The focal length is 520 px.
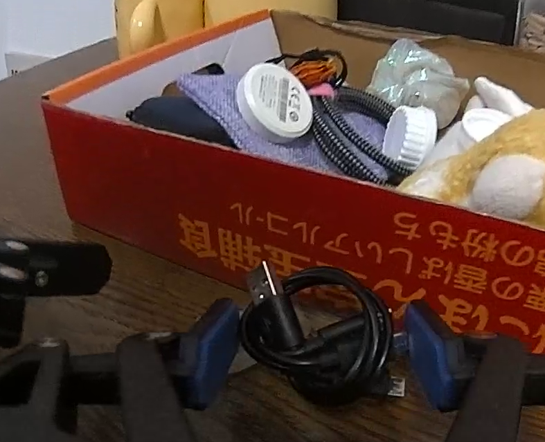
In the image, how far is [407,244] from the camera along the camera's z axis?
0.535 ft

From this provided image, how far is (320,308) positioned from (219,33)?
22.3 cm

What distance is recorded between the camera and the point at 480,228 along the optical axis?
146mm

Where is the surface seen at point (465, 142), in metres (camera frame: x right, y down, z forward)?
(0.081, -0.033, 0.205)

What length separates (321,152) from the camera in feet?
0.833

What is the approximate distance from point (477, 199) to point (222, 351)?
0.089m

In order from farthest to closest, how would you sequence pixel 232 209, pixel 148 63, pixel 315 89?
pixel 148 63
pixel 315 89
pixel 232 209

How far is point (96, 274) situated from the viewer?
17.3 cm

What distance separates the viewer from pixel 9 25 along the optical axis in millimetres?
1158

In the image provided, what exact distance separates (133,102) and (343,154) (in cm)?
12.5

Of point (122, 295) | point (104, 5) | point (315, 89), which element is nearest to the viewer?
point (122, 295)

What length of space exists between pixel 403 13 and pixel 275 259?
0.422 m

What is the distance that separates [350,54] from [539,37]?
0.216 metres

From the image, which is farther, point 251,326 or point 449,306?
point 449,306

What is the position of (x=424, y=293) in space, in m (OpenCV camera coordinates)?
(0.052, 0.025, 0.171)

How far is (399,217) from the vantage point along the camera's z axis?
15.9 cm

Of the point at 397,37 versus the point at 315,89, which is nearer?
the point at 315,89

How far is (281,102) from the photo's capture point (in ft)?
0.786

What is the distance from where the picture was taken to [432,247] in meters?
0.158

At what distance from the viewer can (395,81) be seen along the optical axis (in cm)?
31.9

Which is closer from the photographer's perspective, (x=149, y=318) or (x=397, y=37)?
(x=149, y=318)

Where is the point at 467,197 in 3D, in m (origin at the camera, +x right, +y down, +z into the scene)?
(0.062, -0.007, 0.157)

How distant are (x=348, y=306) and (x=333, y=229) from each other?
1.42 inches
